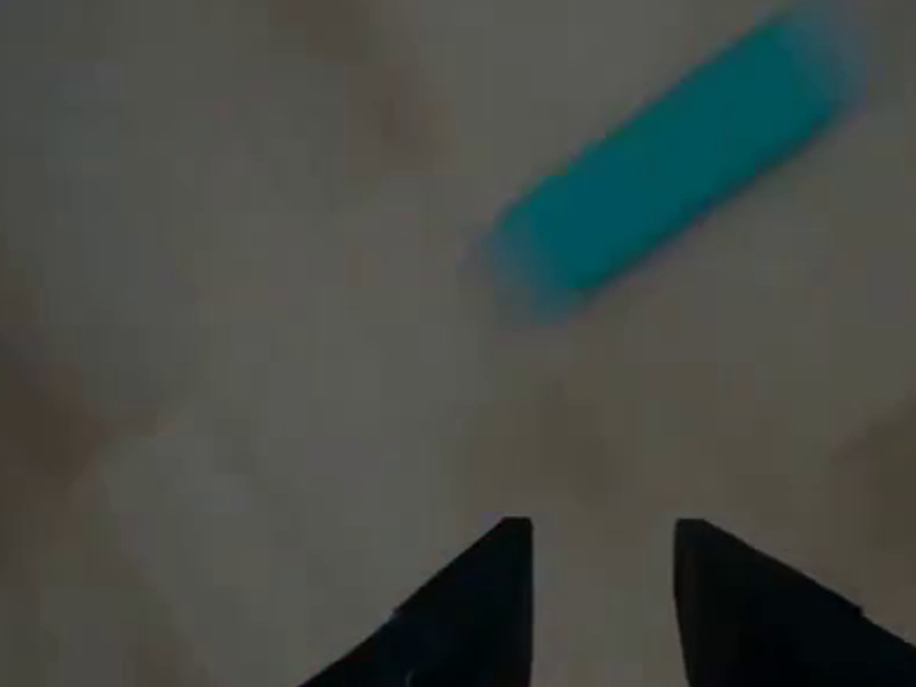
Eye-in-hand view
- Should the TCP slide left or right to align with the cyan block at (671,157)? Return JSON.
- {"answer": "right"}
- Would a 10 cm advance of the TCP along its approach vector fall short of the cyan block at (671,157)? Return JSON.
- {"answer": false}
